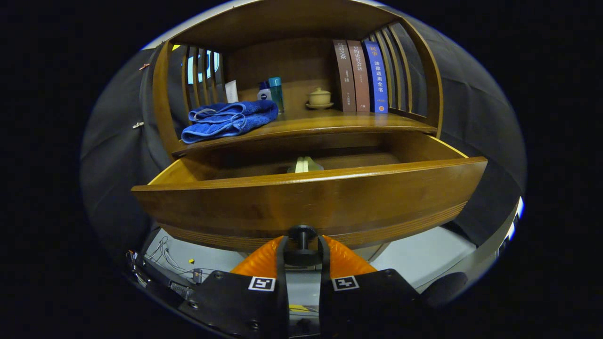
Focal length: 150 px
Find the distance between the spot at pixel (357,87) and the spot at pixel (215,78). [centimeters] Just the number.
45.9
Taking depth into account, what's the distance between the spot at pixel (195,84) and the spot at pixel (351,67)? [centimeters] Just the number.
41.7
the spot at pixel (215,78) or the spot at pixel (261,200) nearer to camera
spot at pixel (261,200)
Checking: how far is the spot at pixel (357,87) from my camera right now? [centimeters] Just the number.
32.1
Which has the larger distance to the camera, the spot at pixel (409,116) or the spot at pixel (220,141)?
spot at pixel (409,116)
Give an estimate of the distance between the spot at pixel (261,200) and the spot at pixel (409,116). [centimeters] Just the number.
36.7
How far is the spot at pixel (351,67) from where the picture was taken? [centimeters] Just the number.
28.7
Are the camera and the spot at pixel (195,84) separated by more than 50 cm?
No
